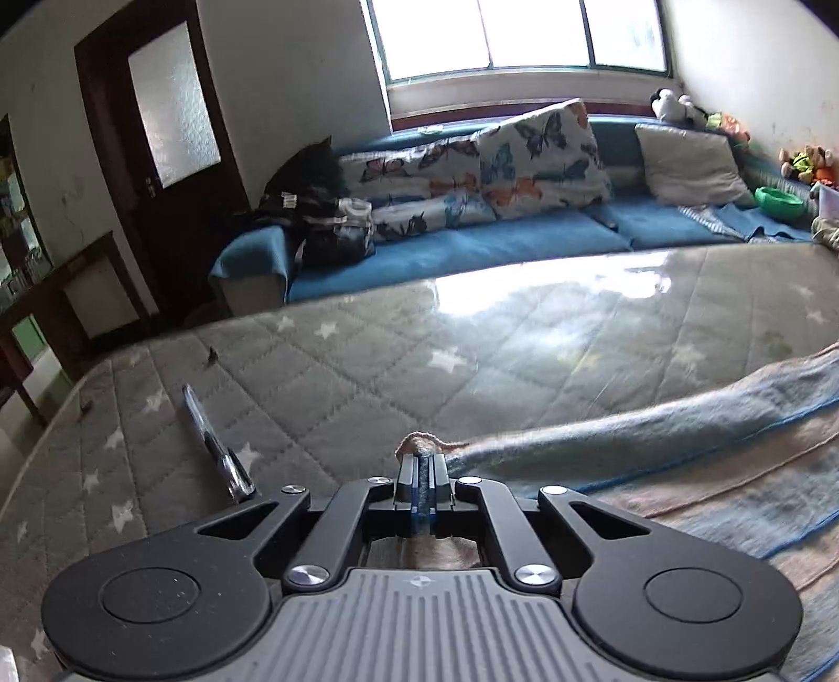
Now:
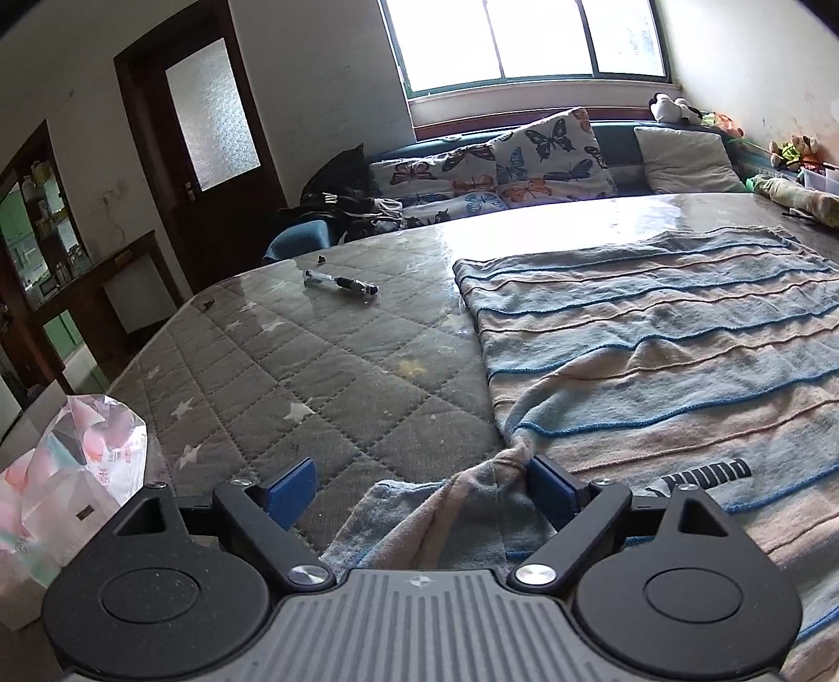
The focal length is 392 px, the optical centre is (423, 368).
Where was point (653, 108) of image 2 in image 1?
[655, 105]
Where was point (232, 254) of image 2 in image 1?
[192, 255]
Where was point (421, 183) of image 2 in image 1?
[395, 182]
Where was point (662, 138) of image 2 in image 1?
[665, 139]
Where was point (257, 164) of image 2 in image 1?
[218, 159]
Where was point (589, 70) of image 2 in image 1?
[585, 61]
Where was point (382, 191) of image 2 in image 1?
[349, 189]
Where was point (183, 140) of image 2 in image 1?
[144, 132]
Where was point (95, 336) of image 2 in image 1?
[58, 340]
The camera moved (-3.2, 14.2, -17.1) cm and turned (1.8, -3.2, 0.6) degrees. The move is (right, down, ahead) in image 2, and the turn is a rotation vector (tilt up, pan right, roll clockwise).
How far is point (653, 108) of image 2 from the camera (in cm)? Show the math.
Same point in image 1: (655, 105)
Lens distortion: too large to triangulate
Estimated depth ≈ 159.3 cm
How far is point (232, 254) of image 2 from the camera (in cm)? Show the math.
Same point in image 1: (192, 255)
Lens distortion: too large to triangulate
Estimated depth ≈ 219.0 cm
